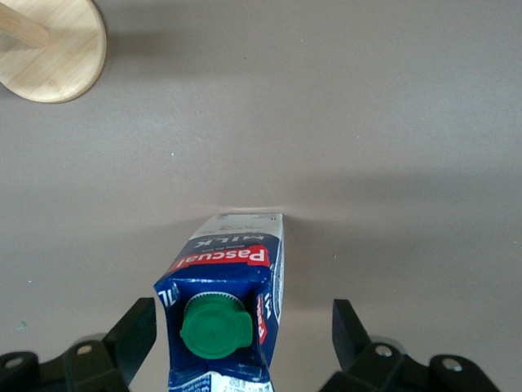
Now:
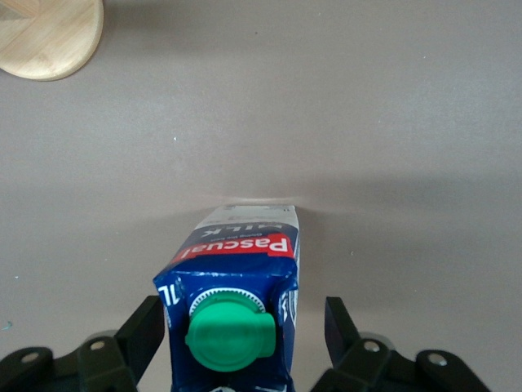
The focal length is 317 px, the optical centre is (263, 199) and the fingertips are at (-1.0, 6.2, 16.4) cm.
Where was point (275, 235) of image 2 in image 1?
[255, 247]
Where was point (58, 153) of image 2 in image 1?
[66, 168]
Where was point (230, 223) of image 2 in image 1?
[220, 234]
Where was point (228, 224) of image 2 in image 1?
[219, 235]
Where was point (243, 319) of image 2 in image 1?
[226, 316]
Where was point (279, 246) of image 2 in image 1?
[257, 256]
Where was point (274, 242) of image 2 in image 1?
[253, 253]
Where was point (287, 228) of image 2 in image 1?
[268, 238]
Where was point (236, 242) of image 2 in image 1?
[222, 253]
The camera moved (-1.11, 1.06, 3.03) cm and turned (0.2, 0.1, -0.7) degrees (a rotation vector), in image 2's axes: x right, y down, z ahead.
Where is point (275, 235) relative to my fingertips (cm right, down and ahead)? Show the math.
Same point in image 1: (255, 247)
Lens distortion: small
With the camera's turn undone = (255, 247) rotated by (-0.2, -0.1, 0.7) degrees = (254, 248)
Shift in x = 254 - 275 = -21 px
Pixels from centre = 254 - 263 = -9 px
Depth = (focal length * move right - pixels from centre * move ahead) / shift = (317 * (-1.11) - (-9) * 3.03) / (-21) = (-351.87 - (-27.27)) / (-21) = -324.6 / (-21) = 15.5 cm
Right of the camera = (x - centre x) * depth / focal length = (275 - 263) * 15.5 / 317 = 0.6 cm
Down from the camera = (y - centre y) * depth / focal length = (235 - 199) * 15.5 / 317 = 1.8 cm
From the fingertips = (right, down, depth) - fingertips = (0.6, 1.8, 15.5) - (-1.0, 6.2, 16.4) = (1.6, -4.4, -0.9) cm
Would closing now pinch that exact spot? no
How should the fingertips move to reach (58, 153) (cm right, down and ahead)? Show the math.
Same point in image 1: (66, 168)
Lens distortion: small, but the point shifts too little to triangulate reliably
Depth by eye ≈ 31.4 cm
Right of the camera ≈ -20.6 cm
Down from the camera ≈ -4.6 cm
From the fingertips = (right, down, depth) - fingertips = (-20.6, -4.6, 31.4) - (-1.0, 6.2, 16.4) = (-19.6, -10.8, 15.0) cm
Would closing now pinch that exact spot? no
